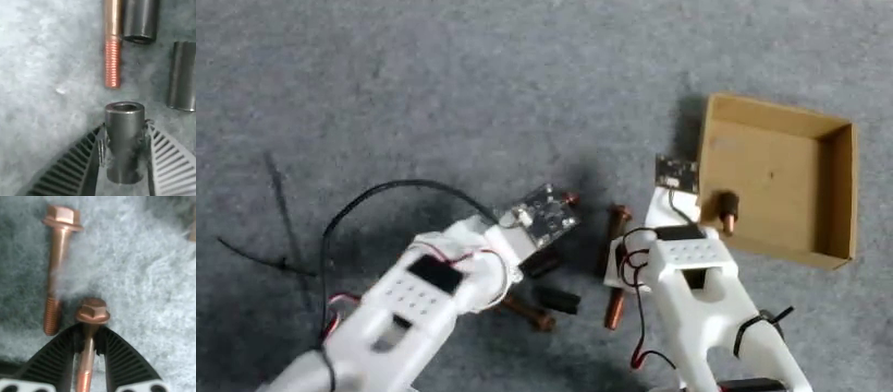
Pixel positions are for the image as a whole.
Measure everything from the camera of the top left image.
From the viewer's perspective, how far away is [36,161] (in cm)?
16.5

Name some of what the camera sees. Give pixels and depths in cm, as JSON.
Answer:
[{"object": "short black sleeve", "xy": [124, 142], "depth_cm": 11.4}, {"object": "copper bolt", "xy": [111, 22], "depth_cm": 13.8}]

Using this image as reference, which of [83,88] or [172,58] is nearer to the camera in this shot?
[172,58]

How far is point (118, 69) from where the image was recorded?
0.462ft

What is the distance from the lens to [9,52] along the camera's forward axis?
0.172m

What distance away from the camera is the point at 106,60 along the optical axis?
0.471ft

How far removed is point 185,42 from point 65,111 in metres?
0.080

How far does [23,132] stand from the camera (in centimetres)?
16.8

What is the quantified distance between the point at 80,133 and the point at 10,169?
2.14 inches

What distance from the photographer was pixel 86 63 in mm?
152

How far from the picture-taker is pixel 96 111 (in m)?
0.151

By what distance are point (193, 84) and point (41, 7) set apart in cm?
10.4

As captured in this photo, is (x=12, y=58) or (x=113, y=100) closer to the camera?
(x=113, y=100)

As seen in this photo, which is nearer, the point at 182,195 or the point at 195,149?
the point at 182,195

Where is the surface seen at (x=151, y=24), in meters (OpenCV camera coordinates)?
(0.027, -0.037, 0.126)

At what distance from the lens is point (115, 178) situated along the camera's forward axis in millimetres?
122

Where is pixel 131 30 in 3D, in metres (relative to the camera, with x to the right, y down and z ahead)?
(0.017, -0.034, 0.129)

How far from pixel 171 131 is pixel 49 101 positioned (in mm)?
76
